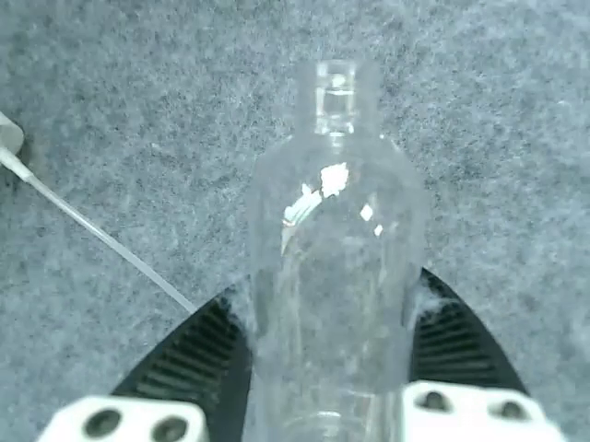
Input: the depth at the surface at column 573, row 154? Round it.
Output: 15 cm.
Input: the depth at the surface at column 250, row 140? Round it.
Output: 16 cm.
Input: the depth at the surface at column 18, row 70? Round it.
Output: 16 cm.
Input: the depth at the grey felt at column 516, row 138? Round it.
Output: 15 cm.
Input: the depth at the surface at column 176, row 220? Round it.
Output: 16 cm.
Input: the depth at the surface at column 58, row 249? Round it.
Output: 17 cm.
